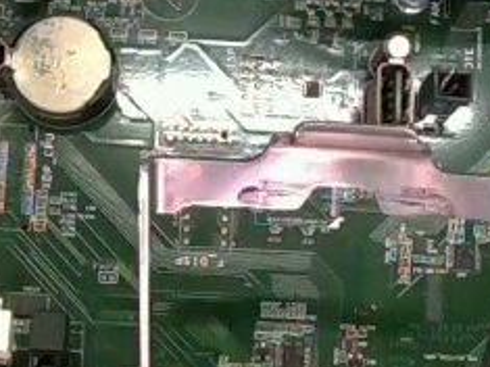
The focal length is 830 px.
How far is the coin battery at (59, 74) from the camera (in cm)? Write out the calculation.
Real size ~ 2.4 cm
Endpoints: (27, 22), (92, 126)
Apparent size = sqrt((92 - 27)**2 + (126 - 22)**2) = 123 px
Depth = focal length * real size / apparent size = 830 * 2.4 / 123 = 16.2 cm
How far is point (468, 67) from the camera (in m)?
0.173
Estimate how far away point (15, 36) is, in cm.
16.4
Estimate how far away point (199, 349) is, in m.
0.164
